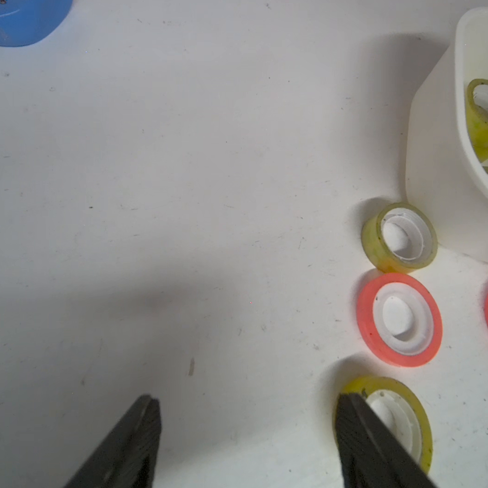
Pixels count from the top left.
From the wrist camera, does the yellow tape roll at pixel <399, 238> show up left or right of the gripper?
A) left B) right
B
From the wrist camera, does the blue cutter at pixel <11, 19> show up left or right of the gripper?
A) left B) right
A
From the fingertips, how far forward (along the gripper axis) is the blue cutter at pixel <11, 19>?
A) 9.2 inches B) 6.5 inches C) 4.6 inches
B
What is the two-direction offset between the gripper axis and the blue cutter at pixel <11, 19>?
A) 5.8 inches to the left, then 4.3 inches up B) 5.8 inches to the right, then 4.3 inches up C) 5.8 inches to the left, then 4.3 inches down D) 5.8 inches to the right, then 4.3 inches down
A
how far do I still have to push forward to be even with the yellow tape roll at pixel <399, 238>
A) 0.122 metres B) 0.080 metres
A
